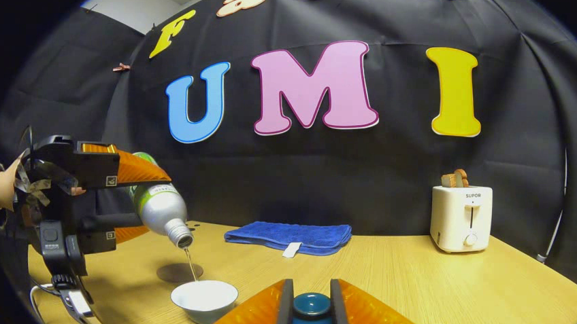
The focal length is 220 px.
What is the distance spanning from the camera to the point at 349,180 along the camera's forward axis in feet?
1.99

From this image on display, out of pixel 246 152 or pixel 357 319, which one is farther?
pixel 246 152

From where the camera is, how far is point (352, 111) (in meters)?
0.58

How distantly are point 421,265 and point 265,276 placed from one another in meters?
0.31

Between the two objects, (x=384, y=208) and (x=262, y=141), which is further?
(x=262, y=141)

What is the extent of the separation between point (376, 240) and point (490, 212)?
334mm

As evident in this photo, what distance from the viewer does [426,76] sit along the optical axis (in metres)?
0.47

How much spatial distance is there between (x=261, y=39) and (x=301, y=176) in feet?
1.93

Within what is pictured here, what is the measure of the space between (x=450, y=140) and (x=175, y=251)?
81.8cm

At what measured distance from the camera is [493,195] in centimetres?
40.7

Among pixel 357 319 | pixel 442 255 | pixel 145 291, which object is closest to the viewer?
pixel 357 319

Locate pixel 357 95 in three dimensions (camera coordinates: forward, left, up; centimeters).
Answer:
(56.4, -18.7, 21.6)

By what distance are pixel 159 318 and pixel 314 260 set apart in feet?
1.16

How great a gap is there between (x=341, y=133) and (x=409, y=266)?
16.88 inches

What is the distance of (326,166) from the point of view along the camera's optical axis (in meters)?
0.63

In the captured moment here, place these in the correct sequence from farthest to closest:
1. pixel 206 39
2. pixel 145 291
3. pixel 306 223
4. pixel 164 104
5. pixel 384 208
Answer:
pixel 164 104
pixel 206 39
pixel 306 223
pixel 384 208
pixel 145 291

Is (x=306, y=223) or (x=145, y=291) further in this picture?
(x=306, y=223)

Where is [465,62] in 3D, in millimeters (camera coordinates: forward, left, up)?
(398, -473, 346)

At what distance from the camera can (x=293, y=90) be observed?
642 millimetres

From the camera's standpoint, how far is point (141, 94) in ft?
3.18

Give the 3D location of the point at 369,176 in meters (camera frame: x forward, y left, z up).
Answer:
(0.582, -0.226, -0.043)

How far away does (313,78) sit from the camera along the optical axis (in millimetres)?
612

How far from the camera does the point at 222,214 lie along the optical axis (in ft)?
2.64
